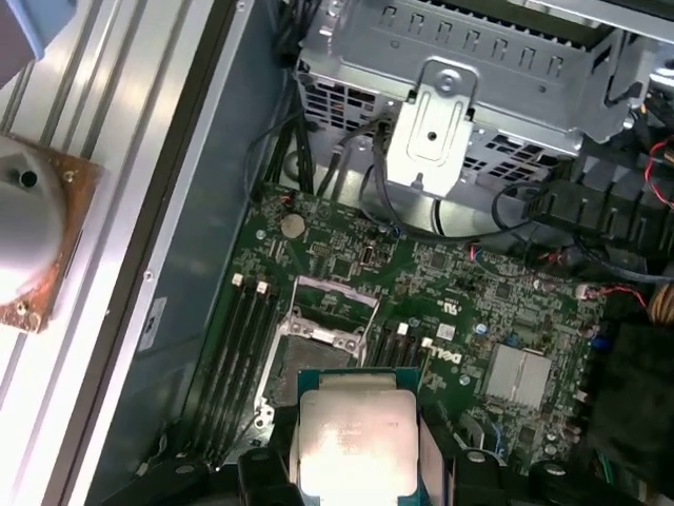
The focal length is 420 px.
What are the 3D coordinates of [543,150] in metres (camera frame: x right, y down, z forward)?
(0.139, -0.071, 0.276)

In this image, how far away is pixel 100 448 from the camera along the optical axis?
0.19m

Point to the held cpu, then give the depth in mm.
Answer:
[353, 444], 149 mm

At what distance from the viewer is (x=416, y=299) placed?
34.3 cm

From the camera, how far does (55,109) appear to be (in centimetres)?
37.8

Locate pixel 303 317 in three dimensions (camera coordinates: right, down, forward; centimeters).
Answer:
(-2.5, 4.9, 34.1)

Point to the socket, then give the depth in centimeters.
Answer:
[317,342], 33.7 centimeters

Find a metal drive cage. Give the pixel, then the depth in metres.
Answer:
[453,95], 0.269 metres

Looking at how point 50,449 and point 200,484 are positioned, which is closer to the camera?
point 200,484

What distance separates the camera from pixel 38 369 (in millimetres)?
365

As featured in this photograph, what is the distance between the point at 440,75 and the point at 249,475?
10.14 inches

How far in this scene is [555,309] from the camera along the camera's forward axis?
34.2cm

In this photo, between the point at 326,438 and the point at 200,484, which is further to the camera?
the point at 326,438

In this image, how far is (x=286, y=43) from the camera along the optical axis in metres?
0.28

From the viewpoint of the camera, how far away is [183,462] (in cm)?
10.5

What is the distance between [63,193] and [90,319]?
112 mm

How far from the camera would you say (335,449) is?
149mm

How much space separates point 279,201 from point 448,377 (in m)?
0.20

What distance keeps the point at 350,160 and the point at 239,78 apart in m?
0.14

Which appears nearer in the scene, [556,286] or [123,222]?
[556,286]
